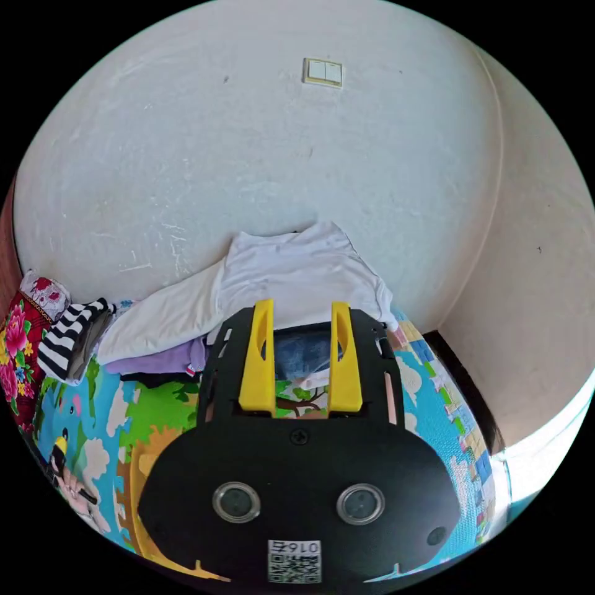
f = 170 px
How far does the point at (336, 184) lie from the point of view of this shot?
[A] 17.9 inches [B] 12.7 inches [C] 25.2 inches [D] 9.0 inches
[A] 17.9 inches
Which is nearer to us in this shot, the point at (269, 238) or the point at (299, 259)?
[A] the point at (269, 238) [B] the point at (299, 259)
[B] the point at (299, 259)
Distance to the point at (443, 330) exceeds distance to the point at (319, 160) by how much?
[A] 32.2 inches [B] 55.3 inches
[A] 32.2 inches
How far does the point at (336, 184) sit from the point at (319, 160)?
[A] 3.5 inches [B] 2.2 inches [C] 5.7 inches
[A] 3.5 inches
